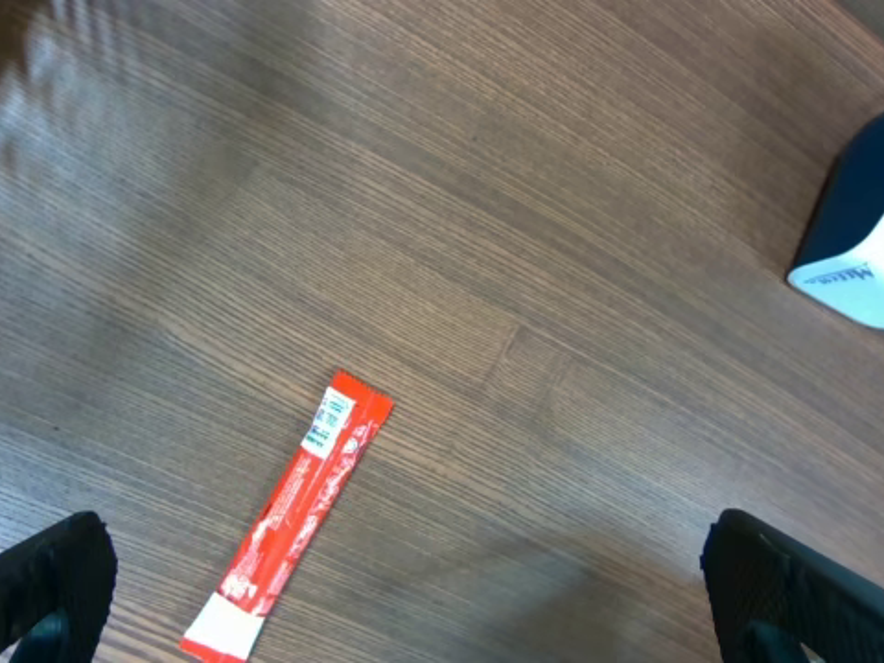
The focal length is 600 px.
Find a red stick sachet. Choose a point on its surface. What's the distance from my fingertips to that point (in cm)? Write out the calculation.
Where the fingertips would meet: at (405, 544), depth ≈ 9.5 cm
Red stick sachet: at (297, 520), depth ≈ 30.7 cm
Ahead = object depth - fingertip depth = 30.7 - 9.5 = 21.2 cm
Right of the fingertips ≈ -5.8 cm
Down from the fingertips ≈ 6.2 cm
Total distance = sqrt(ahead^2 + right^2 + down^2) = sqrt(21.2^2 + (-5.8)^2 + 6.2^2) = 22.8 cm
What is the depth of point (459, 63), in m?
0.33
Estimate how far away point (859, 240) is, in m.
0.32
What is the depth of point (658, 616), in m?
0.35
